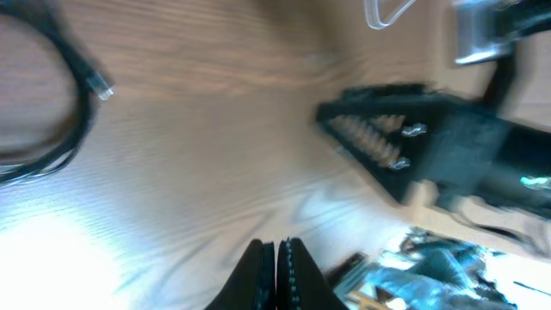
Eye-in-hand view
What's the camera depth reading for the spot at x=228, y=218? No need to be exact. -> Roughly 37 centimetres
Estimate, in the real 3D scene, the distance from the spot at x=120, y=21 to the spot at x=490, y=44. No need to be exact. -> Roughly 29 centimetres
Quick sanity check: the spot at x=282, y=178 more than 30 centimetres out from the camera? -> Yes
